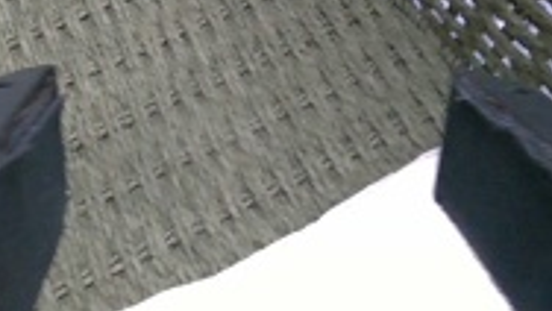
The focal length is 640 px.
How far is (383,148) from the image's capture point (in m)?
0.237

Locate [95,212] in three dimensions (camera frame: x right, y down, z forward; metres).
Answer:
(-0.064, 0.020, 0.221)

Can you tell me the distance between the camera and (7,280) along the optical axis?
0.078m

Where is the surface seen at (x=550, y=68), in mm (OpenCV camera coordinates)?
(86, -28, 211)

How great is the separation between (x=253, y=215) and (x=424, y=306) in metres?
0.064

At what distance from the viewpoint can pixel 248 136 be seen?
23.7cm

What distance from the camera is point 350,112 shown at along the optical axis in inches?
9.58

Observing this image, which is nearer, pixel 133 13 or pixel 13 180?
pixel 13 180

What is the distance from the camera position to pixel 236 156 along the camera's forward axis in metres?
0.233

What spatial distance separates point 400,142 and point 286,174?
0.144 feet

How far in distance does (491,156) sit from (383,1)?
188 millimetres

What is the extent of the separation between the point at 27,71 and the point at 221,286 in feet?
0.353

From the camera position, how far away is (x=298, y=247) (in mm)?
198

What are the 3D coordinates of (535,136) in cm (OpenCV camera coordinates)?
(3.4, -0.3, 8.7)

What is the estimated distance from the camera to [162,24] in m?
0.259

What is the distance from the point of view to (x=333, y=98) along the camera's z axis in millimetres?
247

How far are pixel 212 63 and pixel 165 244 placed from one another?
77 millimetres

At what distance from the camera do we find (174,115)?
0.240m

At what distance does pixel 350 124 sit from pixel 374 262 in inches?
2.49
